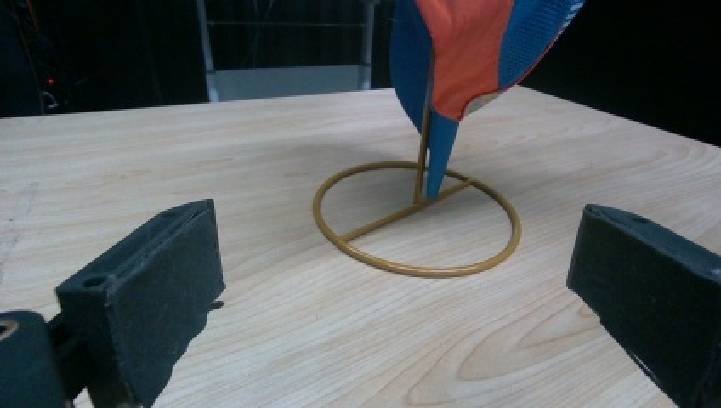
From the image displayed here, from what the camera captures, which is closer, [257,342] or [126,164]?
[257,342]

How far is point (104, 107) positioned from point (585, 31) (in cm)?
198.0

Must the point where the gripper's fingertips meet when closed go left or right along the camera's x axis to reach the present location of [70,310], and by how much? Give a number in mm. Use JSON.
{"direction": "left", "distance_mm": 54}

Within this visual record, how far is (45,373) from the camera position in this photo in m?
0.048

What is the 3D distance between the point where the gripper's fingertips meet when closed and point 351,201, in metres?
0.185

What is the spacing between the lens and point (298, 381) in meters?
0.160

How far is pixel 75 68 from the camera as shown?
5.149 ft

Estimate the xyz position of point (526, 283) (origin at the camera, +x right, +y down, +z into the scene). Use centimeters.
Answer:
(10.2, 4.8, 22.3)

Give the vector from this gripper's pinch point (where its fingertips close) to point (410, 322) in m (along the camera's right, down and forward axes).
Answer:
(0.016, 0.055, 0.080)

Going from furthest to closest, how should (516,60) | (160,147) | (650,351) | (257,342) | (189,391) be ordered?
1. (160,147)
2. (516,60)
3. (257,342)
4. (189,391)
5. (650,351)

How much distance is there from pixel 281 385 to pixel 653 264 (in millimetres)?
142

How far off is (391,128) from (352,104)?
0.109m

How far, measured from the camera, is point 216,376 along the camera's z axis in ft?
0.524

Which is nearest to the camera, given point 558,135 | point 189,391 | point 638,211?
point 189,391

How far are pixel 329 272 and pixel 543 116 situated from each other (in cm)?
45.9

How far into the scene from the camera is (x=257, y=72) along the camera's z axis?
1685mm

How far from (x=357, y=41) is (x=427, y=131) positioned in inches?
69.40

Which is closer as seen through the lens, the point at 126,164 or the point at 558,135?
the point at 126,164

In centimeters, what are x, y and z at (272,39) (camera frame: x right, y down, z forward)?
(-40.5, -77.3, 173.1)

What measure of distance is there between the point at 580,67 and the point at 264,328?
60.98 inches

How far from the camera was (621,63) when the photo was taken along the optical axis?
120.5 centimetres

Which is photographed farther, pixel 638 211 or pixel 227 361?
pixel 638 211

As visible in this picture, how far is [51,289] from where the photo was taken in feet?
0.649

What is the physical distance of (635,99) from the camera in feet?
3.890

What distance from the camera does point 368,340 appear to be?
0.181 metres

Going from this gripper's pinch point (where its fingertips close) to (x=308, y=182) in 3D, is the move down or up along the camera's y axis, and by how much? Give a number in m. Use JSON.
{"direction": "up", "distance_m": 0.025}

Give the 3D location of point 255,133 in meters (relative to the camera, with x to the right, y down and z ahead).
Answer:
(-0.117, -0.080, 0.418)
